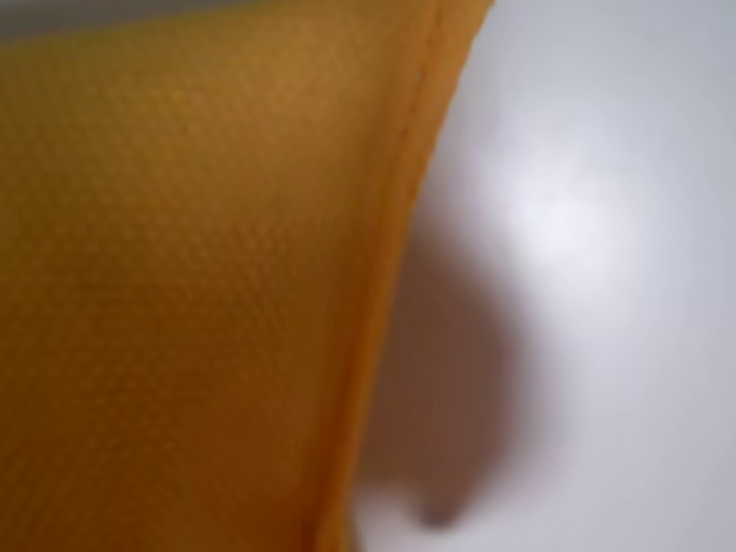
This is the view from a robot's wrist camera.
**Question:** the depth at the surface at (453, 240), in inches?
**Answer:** Looks like 4.2 in.

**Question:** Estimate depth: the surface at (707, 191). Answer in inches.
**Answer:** Around 4.0 in.

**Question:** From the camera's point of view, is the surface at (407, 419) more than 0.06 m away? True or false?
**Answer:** true

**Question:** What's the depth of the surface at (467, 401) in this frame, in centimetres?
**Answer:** I'd say 12.1 cm.

